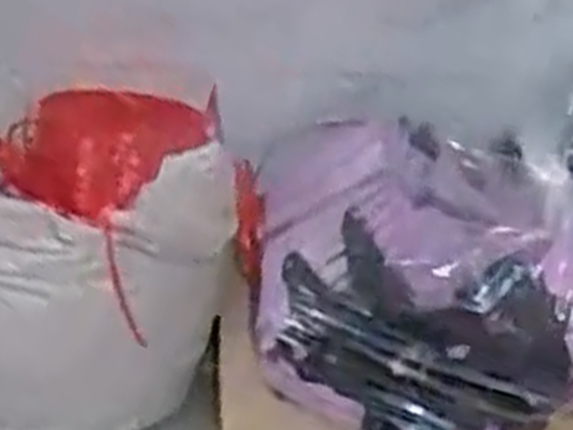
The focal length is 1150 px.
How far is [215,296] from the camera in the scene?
5.808ft

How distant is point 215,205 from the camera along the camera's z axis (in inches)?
61.83

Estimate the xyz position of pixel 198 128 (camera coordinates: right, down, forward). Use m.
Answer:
(-0.121, -0.117, 1.575)

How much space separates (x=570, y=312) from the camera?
1352mm

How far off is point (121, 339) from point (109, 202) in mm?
193

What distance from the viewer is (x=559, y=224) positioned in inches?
52.66

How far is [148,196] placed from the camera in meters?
1.550

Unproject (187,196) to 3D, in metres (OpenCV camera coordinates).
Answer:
(-0.133, -0.025, 1.551)

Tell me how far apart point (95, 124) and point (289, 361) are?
431mm

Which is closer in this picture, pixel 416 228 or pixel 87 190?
pixel 416 228

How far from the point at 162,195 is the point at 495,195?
44.1 cm

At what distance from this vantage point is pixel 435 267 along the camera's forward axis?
1.384 metres

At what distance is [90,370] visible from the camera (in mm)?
1587

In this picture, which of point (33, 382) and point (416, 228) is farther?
point (33, 382)

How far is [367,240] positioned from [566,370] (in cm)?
29.1

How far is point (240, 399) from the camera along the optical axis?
1587 millimetres

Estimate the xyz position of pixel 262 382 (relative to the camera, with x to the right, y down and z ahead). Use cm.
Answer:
(-3.3, 23.2, 158.7)

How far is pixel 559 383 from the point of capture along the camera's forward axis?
140.8 cm

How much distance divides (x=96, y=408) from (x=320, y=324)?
35.0 cm

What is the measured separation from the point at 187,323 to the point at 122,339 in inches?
3.62
